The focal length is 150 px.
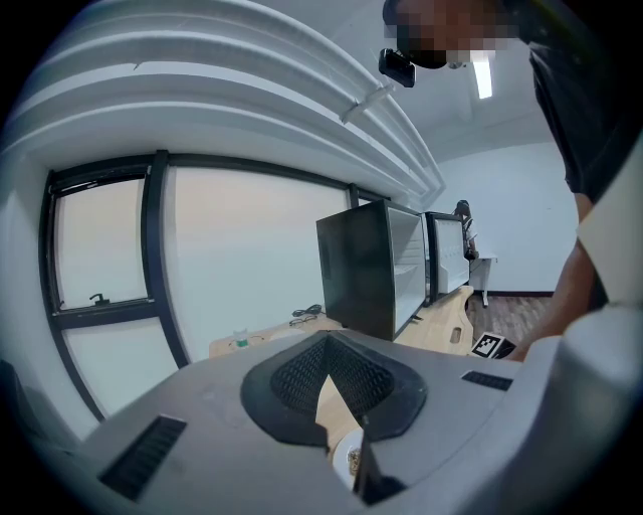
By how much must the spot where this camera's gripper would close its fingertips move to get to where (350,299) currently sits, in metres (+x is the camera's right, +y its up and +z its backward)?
(0.094, -0.111, -0.462)

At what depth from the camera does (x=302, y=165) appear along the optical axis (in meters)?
1.110

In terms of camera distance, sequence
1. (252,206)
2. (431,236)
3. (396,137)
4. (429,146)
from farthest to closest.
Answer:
(429,146)
(396,137)
(252,206)
(431,236)

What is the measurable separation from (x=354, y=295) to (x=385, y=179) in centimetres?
157.4

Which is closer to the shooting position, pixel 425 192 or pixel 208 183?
pixel 208 183

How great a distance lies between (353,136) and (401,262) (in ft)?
3.602

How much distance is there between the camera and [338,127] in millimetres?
953

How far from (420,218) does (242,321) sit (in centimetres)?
119.5

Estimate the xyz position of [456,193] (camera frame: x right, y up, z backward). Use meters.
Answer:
(2.491, 1.186, -2.188)

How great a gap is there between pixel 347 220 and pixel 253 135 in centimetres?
75.6

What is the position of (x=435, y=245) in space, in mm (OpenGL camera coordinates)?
(548, 53, -646)

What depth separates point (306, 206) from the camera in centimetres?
124.2

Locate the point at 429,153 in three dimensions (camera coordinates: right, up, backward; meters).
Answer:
(1.178, 1.154, -1.296)

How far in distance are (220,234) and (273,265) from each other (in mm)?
403

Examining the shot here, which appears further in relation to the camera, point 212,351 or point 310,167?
point 310,167

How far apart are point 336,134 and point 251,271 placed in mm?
1227

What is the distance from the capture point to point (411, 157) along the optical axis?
4.552ft

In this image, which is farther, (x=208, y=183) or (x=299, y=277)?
(x=299, y=277)

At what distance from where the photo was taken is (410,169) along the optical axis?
1.714 meters

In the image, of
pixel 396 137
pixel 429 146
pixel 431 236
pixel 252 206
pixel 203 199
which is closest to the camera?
pixel 431 236

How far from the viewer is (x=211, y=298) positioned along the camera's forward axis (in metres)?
0.774

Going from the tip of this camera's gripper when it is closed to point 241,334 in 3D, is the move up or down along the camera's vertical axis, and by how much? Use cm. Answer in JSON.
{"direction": "down", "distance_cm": 15.5}

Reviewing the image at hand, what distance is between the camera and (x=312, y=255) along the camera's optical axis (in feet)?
4.105

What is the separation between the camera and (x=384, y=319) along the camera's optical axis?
1.519 feet

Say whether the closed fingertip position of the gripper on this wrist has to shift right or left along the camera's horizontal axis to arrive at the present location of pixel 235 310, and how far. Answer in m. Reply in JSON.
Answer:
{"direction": "left", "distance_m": 0.567}

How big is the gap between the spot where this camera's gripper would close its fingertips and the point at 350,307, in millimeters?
499

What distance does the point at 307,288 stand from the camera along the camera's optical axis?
1.203 metres
